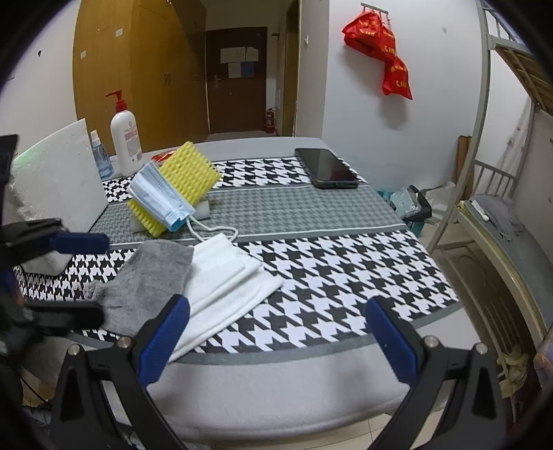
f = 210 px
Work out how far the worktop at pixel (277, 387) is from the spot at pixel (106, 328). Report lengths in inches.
About 5.8 in apart.
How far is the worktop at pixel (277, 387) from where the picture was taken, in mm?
It's about 114 mm away.
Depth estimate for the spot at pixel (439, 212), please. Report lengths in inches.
Depth: 54.4 in.
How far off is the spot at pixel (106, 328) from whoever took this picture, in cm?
That's 12.4 cm.
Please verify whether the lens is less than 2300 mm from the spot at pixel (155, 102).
yep
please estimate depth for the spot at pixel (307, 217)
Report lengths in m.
0.254 m or so.
